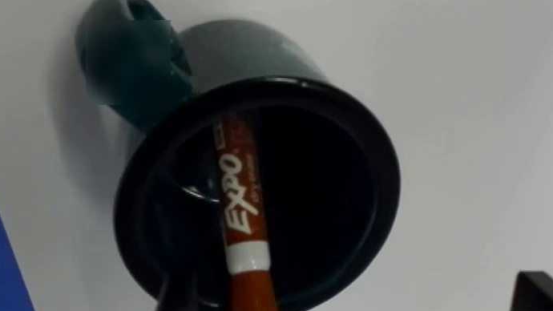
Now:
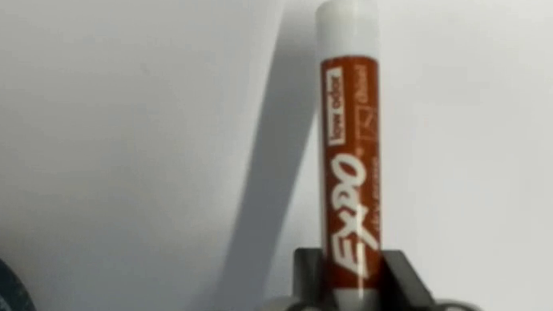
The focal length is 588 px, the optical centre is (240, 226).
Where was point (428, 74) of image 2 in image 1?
out of view
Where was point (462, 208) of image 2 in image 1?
out of view
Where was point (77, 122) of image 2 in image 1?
out of view
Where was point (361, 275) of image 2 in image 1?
moved
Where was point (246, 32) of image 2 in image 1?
out of view
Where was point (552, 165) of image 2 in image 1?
out of view
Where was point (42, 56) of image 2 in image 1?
out of view
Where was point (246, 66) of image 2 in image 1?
out of view
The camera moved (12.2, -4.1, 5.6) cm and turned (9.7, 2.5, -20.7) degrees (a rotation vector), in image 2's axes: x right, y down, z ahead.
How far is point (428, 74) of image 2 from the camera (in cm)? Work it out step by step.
In image 1: out of view, so can't triangulate
Depth by eye ≈ 20.0 cm
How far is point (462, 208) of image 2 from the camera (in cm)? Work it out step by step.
In image 1: out of view, so can't triangulate
Depth by eye ≈ 22.1 cm
